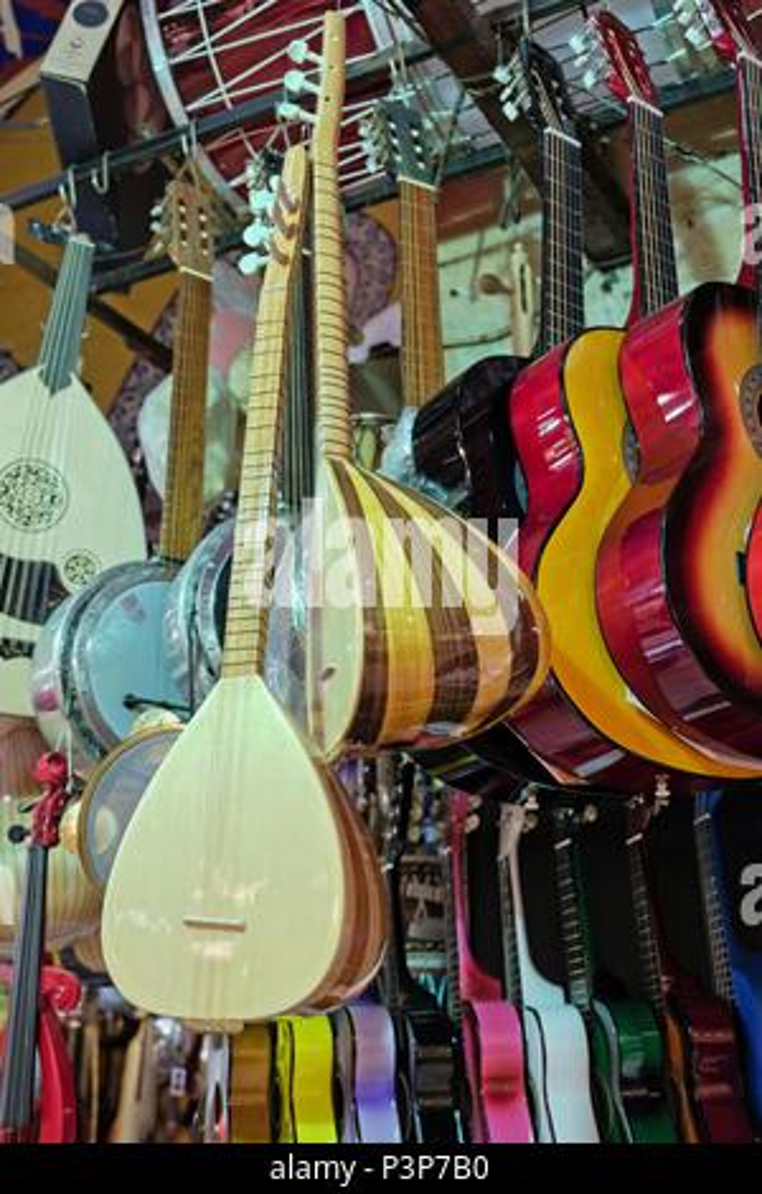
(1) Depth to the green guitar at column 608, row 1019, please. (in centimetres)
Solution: ~359.1 cm
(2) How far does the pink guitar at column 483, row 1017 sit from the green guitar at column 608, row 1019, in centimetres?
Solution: ~23.8 cm
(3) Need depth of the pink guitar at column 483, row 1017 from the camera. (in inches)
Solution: ~143.3 in
